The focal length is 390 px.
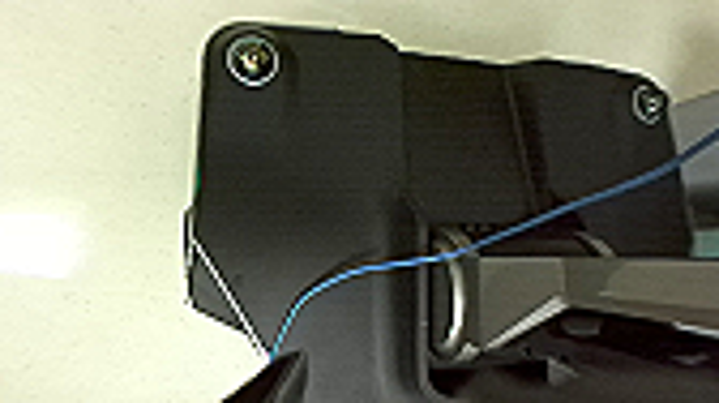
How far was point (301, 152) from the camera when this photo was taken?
1.350 feet

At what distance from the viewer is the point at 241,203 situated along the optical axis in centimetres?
39.1

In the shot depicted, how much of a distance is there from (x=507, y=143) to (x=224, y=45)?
1.205ft

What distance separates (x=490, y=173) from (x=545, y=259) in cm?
24.2

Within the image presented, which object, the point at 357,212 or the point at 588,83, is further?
the point at 588,83

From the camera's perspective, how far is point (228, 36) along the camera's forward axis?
409 mm

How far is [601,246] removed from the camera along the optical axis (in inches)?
15.02

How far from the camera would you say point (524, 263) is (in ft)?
0.947

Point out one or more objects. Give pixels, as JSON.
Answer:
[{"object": "thin blue cable", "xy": [442, 259]}]

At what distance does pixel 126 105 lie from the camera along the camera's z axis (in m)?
0.667

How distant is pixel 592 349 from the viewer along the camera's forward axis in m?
0.252

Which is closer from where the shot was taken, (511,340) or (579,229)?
(511,340)

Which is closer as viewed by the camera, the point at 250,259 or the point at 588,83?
the point at 250,259

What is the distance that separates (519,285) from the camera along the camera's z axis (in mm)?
289

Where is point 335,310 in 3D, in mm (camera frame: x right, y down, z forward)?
(-23, 107, 382)

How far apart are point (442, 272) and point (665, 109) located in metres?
0.453

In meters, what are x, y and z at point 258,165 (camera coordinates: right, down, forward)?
(-0.104, -0.038, 0.401)

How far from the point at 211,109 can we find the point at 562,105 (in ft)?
1.430
